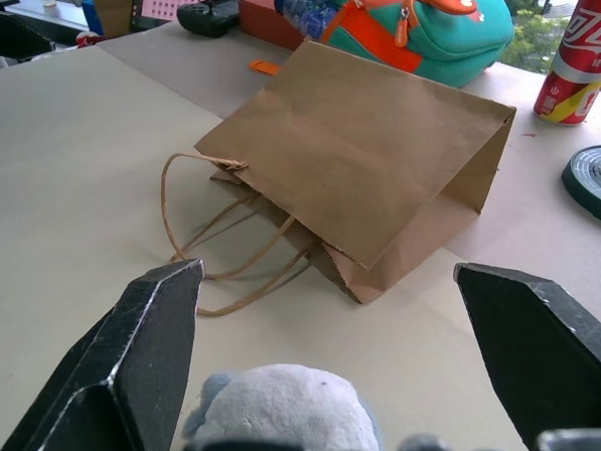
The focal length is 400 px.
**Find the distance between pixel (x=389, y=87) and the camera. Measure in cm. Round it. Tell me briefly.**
Pixel (x=389, y=87) appears at a camera distance of 31 cm.

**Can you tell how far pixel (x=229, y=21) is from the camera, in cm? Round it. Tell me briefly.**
The estimated depth of pixel (x=229, y=21) from the camera is 66 cm.

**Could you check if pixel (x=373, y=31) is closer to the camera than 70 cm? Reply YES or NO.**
YES

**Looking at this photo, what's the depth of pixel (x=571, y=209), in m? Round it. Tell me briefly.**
In this image, the depth of pixel (x=571, y=209) is roughly 0.35 m.

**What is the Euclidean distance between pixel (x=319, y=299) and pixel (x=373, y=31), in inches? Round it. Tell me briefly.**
The 3D distance between pixel (x=319, y=299) and pixel (x=373, y=31) comes to 13 in.

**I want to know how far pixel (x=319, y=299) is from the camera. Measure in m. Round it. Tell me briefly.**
Seen from the camera, pixel (x=319, y=299) lies at a depth of 0.27 m.

